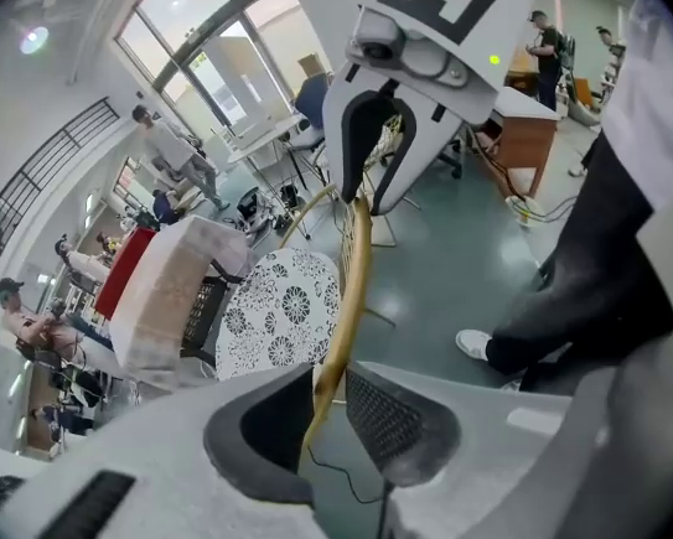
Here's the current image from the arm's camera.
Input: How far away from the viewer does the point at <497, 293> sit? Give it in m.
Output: 0.72 m
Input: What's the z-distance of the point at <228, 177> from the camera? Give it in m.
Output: 3.17 m
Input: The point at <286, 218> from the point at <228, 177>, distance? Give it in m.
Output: 2.77 m
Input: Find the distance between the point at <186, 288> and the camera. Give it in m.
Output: 0.59 m
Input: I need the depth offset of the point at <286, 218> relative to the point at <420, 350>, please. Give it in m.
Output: 0.78 m
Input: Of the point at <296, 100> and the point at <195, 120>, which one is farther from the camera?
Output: The point at <195, 120>
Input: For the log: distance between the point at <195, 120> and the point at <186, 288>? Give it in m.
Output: 4.83 m
